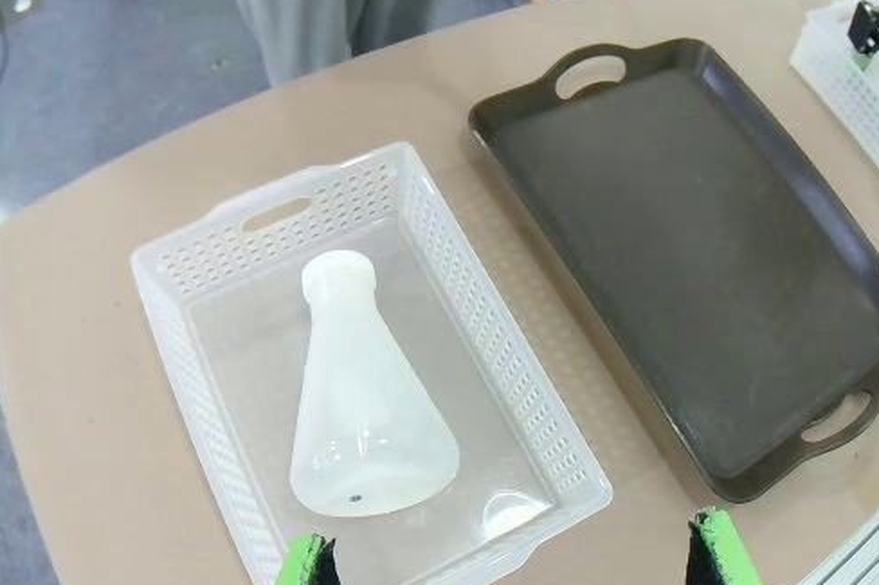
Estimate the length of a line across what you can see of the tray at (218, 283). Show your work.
Actual span ≈ 21.0 cm
Edges: (207, 472), (508, 313)
Apparent span = sqrt((508 - 207)^2 + (472 - 313)^2) = 340 px
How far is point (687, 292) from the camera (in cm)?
51.8
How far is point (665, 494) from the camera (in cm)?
46.4
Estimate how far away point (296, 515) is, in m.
0.427
